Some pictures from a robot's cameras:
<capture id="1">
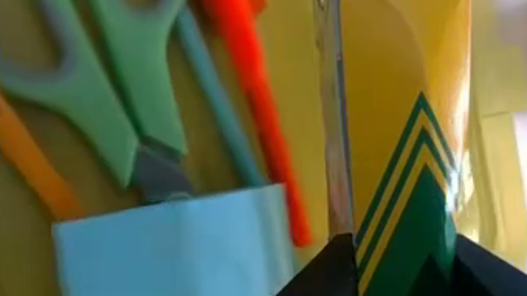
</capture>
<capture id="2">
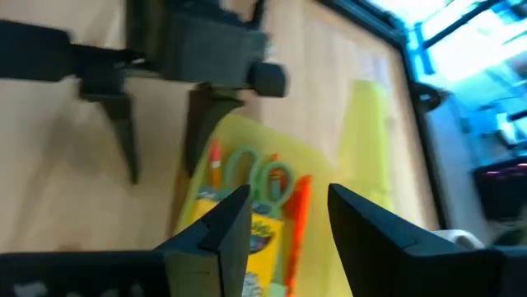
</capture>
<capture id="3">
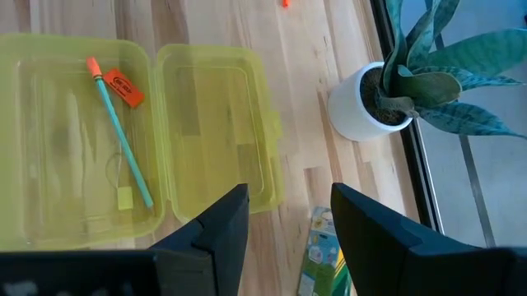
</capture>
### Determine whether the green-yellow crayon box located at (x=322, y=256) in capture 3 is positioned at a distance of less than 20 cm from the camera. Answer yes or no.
No.

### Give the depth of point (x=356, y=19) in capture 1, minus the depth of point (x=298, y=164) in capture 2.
-24.2 cm.

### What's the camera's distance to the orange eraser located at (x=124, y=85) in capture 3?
Approximately 32.0 cm.

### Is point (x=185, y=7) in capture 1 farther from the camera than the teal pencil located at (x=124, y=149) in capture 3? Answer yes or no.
No.

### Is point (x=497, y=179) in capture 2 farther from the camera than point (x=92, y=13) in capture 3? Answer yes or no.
Yes.

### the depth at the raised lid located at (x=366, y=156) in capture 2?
Approximately 39.5 cm.

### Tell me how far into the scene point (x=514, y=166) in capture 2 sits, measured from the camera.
Approximately 219.4 cm.

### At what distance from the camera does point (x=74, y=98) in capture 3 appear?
Approximately 30.8 cm.

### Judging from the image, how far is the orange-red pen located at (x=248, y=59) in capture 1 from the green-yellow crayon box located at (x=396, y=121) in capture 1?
Approximately 11.8 cm.

